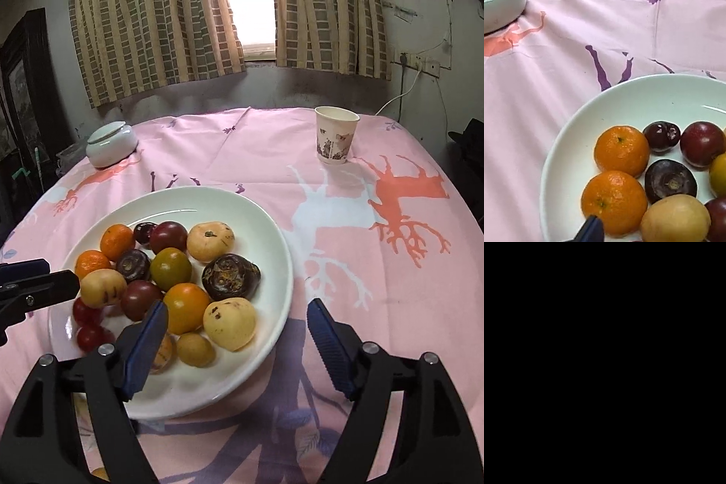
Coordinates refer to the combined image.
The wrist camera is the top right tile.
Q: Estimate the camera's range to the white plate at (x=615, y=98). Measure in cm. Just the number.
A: 24.2
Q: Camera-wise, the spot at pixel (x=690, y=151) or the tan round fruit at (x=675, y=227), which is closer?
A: tan round fruit at (x=675, y=227)
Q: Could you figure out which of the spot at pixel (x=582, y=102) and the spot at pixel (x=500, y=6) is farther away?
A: spot at pixel (x=500, y=6)
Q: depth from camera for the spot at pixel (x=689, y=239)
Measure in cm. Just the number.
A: 13.7
